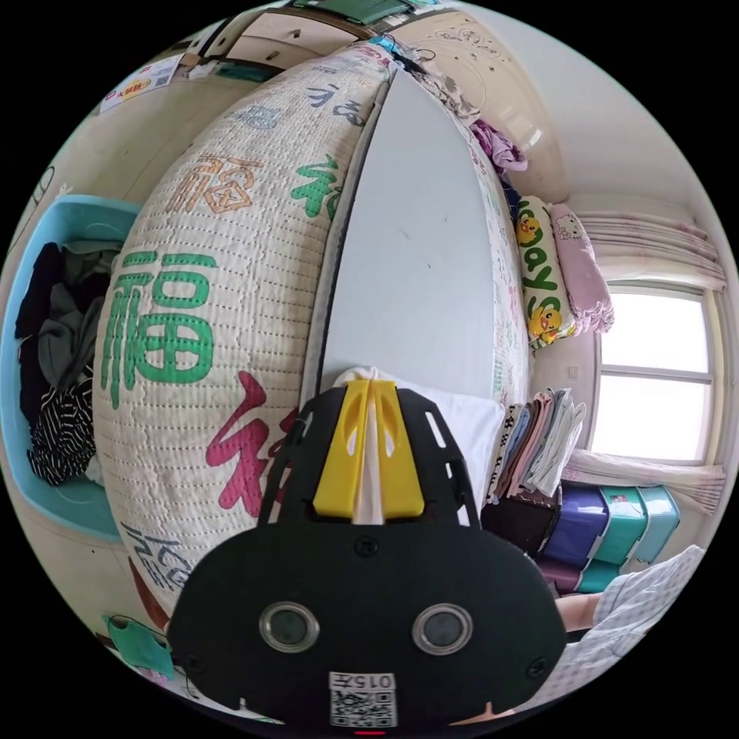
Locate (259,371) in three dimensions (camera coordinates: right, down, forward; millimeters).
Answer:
(-75, -4, 134)

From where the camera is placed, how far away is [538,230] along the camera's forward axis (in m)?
0.84

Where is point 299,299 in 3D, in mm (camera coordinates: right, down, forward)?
(-54, -58, 151)

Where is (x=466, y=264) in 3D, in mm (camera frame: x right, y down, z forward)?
(164, -194, 324)

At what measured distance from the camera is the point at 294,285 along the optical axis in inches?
5.81

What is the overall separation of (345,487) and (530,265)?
4.560 feet

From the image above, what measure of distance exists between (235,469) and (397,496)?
0.12 m

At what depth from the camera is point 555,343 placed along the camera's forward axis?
4.102 feet

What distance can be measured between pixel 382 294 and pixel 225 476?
0.613ft

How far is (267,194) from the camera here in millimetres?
123

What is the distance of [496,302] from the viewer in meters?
0.51

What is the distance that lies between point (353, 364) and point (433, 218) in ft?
0.84

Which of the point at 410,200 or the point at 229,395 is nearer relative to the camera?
the point at 229,395

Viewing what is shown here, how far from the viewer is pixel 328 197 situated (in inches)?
6.15

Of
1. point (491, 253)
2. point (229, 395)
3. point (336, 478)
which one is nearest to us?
point (336, 478)

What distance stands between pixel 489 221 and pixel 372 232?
2.133 ft

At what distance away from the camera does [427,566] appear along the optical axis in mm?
40

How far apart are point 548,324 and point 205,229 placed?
133.3 cm

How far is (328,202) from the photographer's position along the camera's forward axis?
157 millimetres

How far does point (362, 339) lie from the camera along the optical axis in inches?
6.69

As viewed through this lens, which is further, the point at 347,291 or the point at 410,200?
the point at 410,200

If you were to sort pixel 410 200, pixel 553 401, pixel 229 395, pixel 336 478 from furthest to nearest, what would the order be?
1. pixel 553 401
2. pixel 410 200
3. pixel 229 395
4. pixel 336 478
